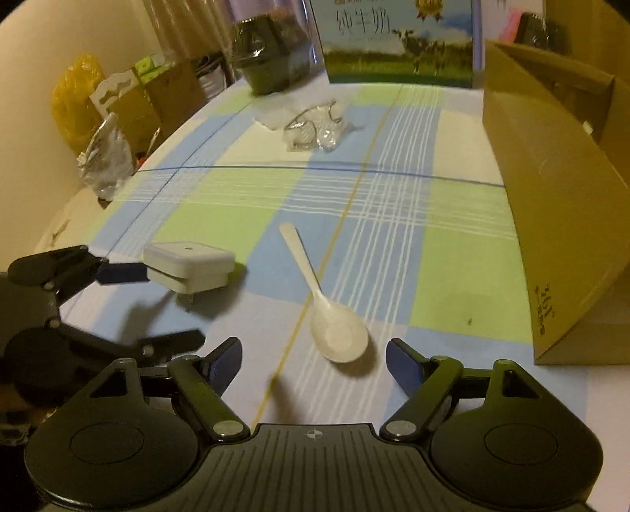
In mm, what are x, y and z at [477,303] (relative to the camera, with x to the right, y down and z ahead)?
(114, 21, 179)

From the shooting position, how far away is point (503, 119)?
210 millimetres

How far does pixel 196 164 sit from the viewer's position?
371mm

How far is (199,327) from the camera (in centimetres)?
21.4

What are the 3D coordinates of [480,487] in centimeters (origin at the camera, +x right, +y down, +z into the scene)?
(3.0, 3.8, 3.5)

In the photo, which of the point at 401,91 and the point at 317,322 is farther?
the point at 401,91

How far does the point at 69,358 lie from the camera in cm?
10.8

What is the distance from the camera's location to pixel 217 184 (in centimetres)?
32.9

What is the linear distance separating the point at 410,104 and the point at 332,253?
28.6 cm

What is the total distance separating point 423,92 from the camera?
0.38 m

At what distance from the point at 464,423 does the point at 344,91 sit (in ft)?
1.63

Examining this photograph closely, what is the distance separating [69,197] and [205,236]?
1526 millimetres

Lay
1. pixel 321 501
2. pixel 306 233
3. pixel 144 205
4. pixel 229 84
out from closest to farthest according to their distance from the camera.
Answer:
pixel 321 501 → pixel 306 233 → pixel 144 205 → pixel 229 84

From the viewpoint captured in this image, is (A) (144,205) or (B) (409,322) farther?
(A) (144,205)

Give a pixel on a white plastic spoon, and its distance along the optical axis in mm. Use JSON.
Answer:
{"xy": [338, 331], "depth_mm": 187}

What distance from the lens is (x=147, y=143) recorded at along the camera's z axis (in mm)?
990

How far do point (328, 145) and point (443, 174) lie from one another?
139 mm

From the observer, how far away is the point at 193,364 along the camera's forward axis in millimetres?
89
